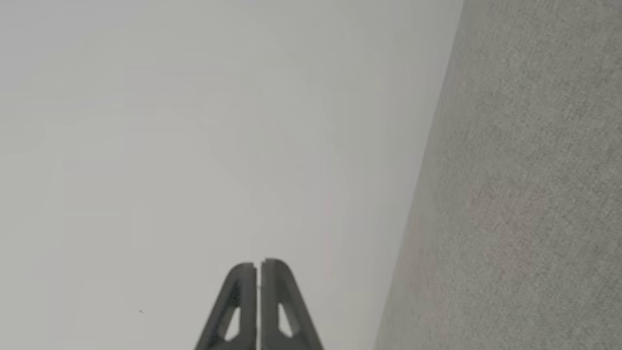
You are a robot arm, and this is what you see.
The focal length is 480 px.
the spot at pixel (619, 49) observed depth	204mm
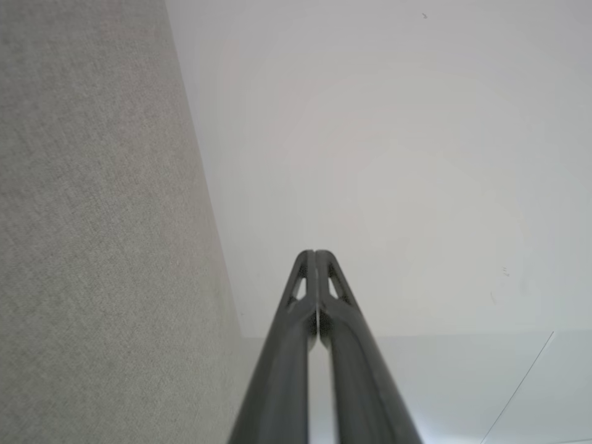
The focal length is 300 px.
the spot at pixel (95, 104) observed depth	211mm
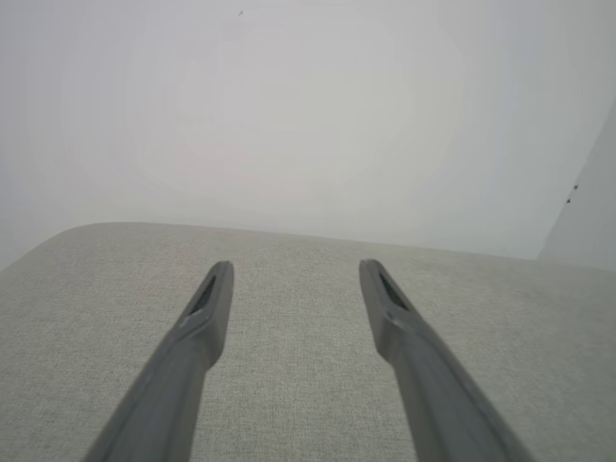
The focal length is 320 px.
the spot at pixel (496, 46) observed depth	608mm
